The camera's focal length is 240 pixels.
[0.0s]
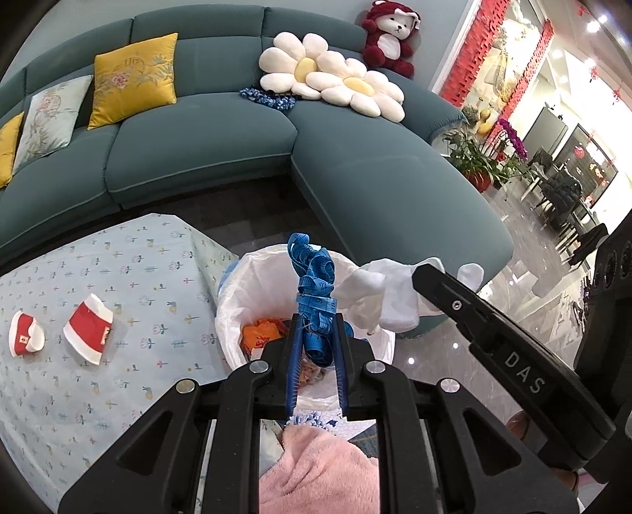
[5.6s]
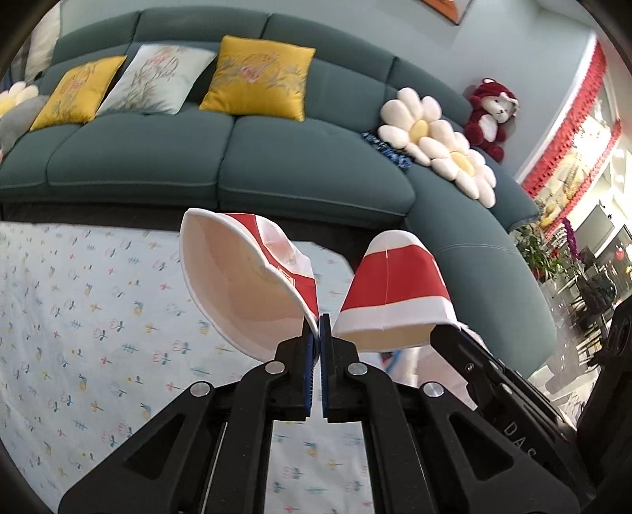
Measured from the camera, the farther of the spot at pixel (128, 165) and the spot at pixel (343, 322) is the spot at pixel (128, 165).
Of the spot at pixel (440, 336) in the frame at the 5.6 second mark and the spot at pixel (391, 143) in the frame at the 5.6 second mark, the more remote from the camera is the spot at pixel (391, 143) in the frame at the 5.6 second mark.
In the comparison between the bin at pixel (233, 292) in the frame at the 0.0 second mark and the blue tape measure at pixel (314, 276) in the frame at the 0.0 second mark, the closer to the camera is the blue tape measure.
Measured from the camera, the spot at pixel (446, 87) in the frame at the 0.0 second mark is 1197 mm away.
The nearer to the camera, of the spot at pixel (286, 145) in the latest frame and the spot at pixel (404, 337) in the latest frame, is the spot at pixel (404, 337) in the latest frame.
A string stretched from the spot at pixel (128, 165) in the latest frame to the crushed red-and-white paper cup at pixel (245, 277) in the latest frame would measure 715 mm.
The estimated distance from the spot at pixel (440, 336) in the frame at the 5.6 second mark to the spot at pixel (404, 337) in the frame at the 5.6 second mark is 22 mm.
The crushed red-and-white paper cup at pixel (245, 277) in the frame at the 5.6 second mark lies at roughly 132 mm from the camera.
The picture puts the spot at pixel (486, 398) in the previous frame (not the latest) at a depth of 803 mm.
